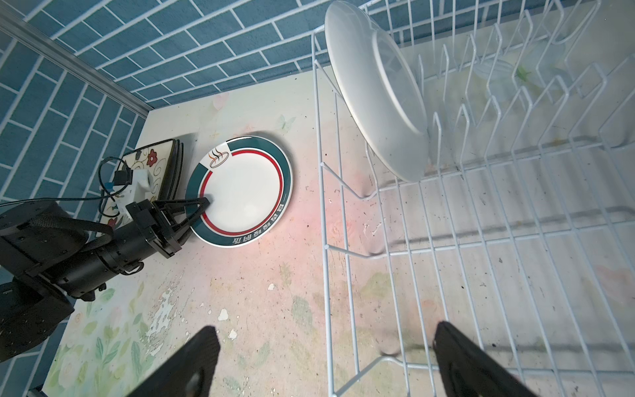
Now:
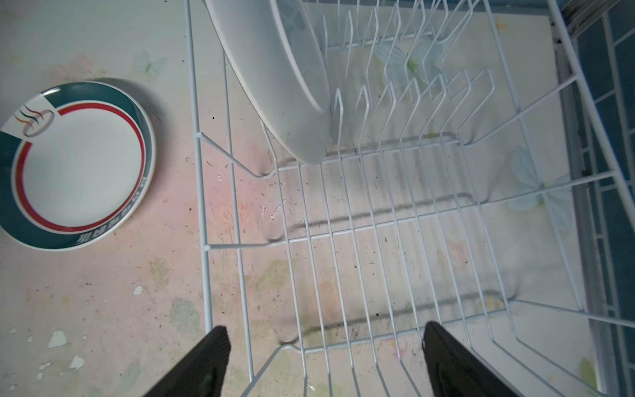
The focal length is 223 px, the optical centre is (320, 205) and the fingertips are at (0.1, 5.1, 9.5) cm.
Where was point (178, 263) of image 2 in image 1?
[298, 268]
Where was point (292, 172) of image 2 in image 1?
[391, 192]
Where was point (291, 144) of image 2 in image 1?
[393, 164]
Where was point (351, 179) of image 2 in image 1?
[453, 196]
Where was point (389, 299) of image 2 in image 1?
[509, 329]
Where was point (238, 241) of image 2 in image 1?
[347, 250]
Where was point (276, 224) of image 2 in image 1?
[377, 240]
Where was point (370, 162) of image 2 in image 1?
[475, 178]
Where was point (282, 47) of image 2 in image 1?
[385, 90]
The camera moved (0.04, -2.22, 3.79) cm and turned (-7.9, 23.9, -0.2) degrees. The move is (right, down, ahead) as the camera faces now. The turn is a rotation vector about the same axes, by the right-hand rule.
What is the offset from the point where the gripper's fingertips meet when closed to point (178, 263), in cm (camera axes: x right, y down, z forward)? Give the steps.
Match in image 1: (298, 268)
Lens distortion: small, but non-square pixels can throw off triangulation
Depth by eye ≈ 27.8 cm
Right of the camera ≈ -17.7 cm
Down from the camera ≈ 6.7 cm
Offset = (right, down, depth) - fingertips = (-17.7, 6.7, 27.8) - (0.1, 5.1, 9.5) = (-17.8, 1.6, 18.3) cm
Is that point where the fingertips would close? no
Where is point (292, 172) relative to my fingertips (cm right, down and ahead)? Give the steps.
Match in image 1: (391, 192)
Lens distortion: small, but non-square pixels can throw off triangulation
Depth by eye ≈ 29.7 cm
Right of the camera ≈ -3.7 cm
Down from the camera ≈ -4.1 cm
Offset = (right, down, depth) - fingertips = (-3.7, -4.1, 29.7) - (0.1, 5.1, 9.5) = (-3.8, -9.2, 20.2) cm
Is that point where the fingertips would close? no
